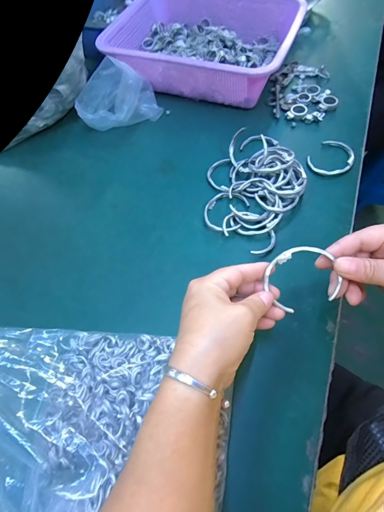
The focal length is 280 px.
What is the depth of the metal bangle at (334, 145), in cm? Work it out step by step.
Edges: (306, 158), (354, 158)
Physical span ≈ 7.0 cm
Apparent span = 354 - 306 = 48 px
Distance = focal length * physical span / apparent span = 280 * 7.0 / 48 = 40.8 cm
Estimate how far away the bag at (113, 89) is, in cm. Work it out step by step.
Edges: (93, 72), (157, 119)
Physical span ≈ 12.8 cm
Apparent span = sqrt((157 - 93)^2 + (119 - 72)^2) = 79 px
Distance = focal length * physical span / apparent span = 280 * 12.8 / 79 = 45.4 cm
